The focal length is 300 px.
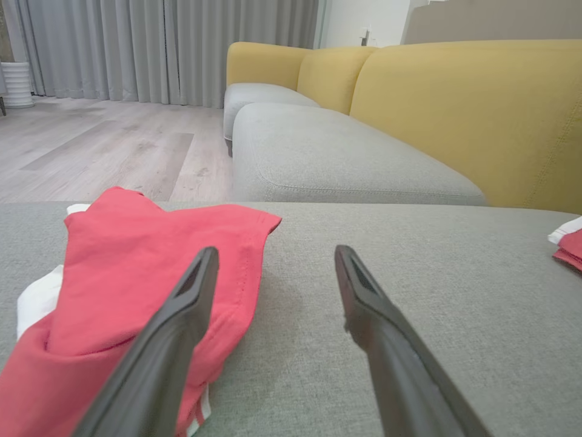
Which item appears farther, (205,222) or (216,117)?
(216,117)

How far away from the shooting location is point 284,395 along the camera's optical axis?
6.34 inches

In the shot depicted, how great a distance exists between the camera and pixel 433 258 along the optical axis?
11.88 inches

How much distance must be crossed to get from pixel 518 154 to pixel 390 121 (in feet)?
1.922

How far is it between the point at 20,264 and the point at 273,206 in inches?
10.65

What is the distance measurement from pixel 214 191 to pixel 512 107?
107.3 centimetres

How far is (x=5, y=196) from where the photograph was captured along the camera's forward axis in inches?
41.88

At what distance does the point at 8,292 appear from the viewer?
0.659 feet

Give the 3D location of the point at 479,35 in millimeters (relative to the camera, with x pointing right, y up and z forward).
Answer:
(748, 728, 1211)

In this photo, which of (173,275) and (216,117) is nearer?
(173,275)

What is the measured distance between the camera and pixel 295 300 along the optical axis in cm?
22.5

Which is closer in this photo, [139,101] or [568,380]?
[568,380]

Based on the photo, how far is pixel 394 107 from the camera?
3.927 feet

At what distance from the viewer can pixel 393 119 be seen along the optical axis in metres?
1.204

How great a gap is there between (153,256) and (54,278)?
83 millimetres

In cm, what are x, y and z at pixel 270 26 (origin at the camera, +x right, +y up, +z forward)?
(-22.2, 204.1, 318.8)

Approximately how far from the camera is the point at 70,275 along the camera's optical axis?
17.7 centimetres

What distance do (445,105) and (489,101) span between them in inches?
6.31

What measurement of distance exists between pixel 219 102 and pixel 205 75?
0.995 feet

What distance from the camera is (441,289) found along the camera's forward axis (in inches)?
10.21

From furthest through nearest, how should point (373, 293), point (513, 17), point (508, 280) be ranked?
1. point (513, 17)
2. point (508, 280)
3. point (373, 293)

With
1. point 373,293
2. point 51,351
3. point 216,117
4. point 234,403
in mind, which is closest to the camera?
point 373,293

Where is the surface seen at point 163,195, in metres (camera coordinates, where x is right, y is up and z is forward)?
(-0.542, 0.100, 1.236)
